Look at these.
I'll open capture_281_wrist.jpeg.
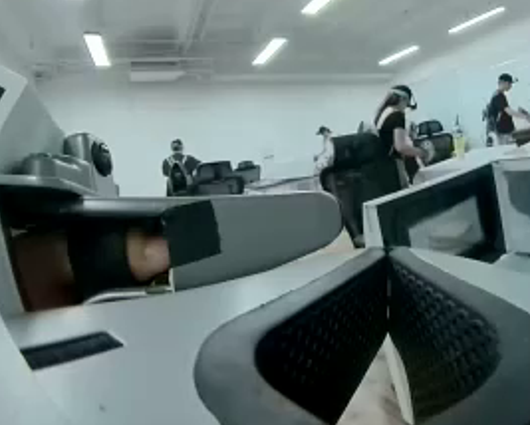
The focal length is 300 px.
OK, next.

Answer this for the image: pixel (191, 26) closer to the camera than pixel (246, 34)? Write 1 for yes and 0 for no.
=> 1
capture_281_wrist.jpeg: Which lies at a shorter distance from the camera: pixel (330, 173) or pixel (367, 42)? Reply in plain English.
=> That would be pixel (330, 173).
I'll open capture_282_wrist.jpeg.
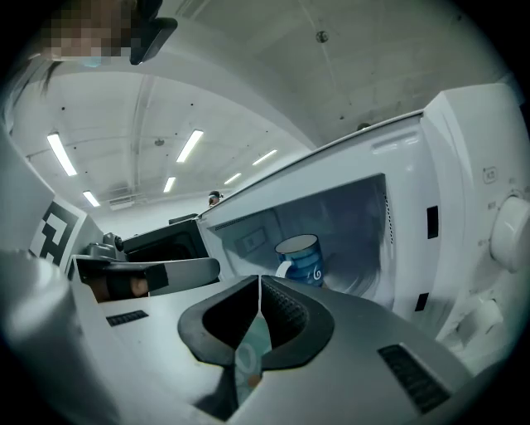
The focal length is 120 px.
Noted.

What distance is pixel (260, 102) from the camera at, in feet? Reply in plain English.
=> The depth is 4 feet.
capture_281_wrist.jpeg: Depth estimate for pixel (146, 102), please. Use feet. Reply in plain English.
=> Roughly 18 feet from the viewpoint.
